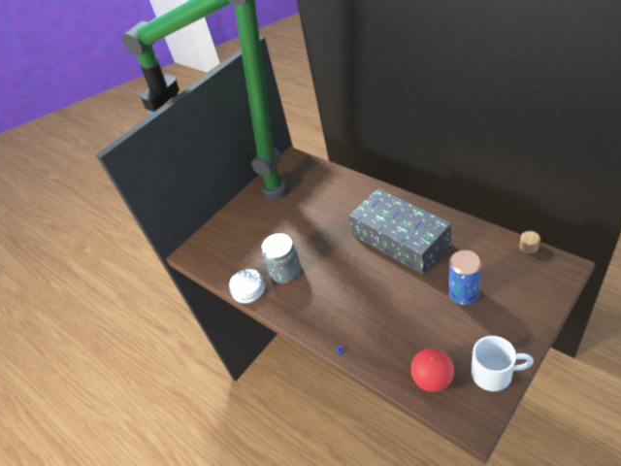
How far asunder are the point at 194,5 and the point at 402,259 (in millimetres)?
748

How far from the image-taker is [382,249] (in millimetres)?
1340

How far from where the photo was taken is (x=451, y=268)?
1.138 m

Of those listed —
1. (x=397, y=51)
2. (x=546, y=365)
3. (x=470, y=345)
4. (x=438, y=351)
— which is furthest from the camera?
(x=546, y=365)

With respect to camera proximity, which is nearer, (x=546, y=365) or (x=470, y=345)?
(x=470, y=345)

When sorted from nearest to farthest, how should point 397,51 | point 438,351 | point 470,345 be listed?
point 438,351 → point 470,345 → point 397,51

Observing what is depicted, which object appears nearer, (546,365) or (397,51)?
(397,51)

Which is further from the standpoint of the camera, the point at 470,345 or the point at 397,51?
the point at 397,51

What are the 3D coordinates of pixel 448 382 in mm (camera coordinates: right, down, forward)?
(273, 295, 1047)

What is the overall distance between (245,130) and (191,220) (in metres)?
0.296

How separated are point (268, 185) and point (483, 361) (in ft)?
2.492

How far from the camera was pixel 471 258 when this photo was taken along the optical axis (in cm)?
113.7

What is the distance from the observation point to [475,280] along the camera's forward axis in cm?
114.0

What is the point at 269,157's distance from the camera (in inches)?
57.13

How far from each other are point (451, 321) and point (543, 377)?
0.813m

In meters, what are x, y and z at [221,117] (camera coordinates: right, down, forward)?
(-0.237, -0.308, 1.437)

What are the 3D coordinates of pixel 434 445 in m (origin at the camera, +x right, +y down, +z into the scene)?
(0.395, 0.677, 1.698)

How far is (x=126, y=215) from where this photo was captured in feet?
8.956

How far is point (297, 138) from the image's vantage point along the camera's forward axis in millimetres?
2906

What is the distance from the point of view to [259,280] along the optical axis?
4.321 feet

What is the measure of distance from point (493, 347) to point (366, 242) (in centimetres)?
43.0

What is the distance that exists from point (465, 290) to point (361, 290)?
0.248 m

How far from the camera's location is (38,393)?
2.104 metres
